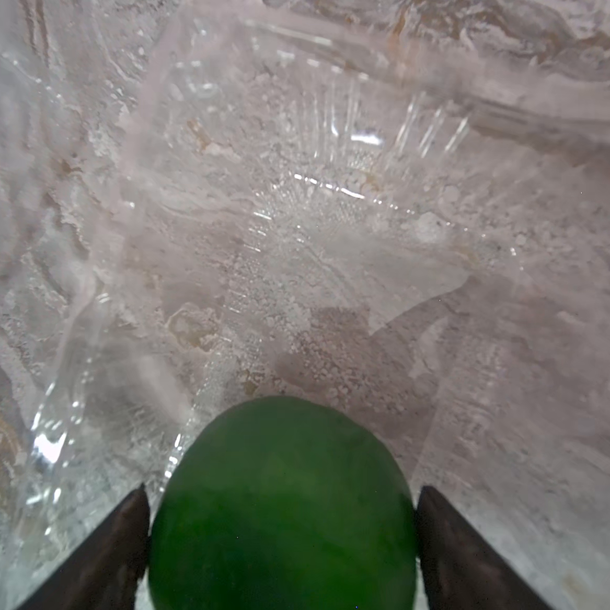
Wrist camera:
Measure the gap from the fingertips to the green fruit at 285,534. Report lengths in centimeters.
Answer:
The Euclidean distance from the gripper fingertips to the green fruit at 285,534 is 2.1 centimeters.
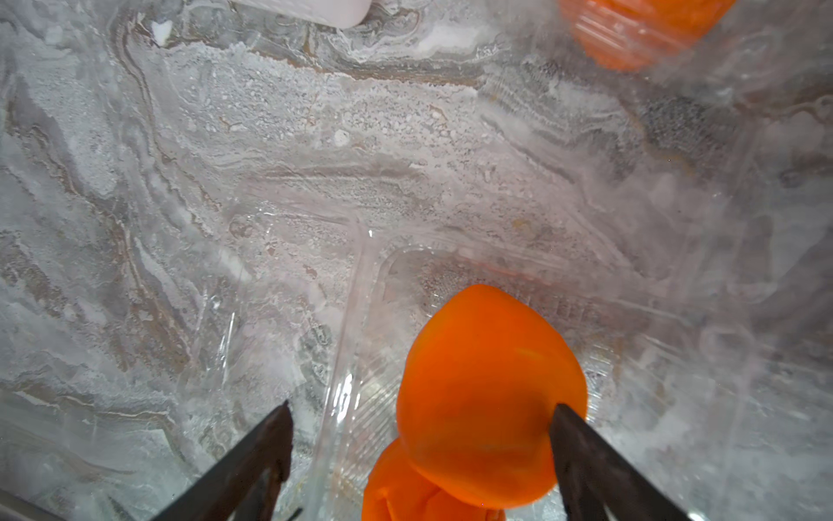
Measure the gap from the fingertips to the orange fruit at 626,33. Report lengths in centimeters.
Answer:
The Euclidean distance from the gripper fingertips to the orange fruit at 626,33 is 14.9 centimeters.
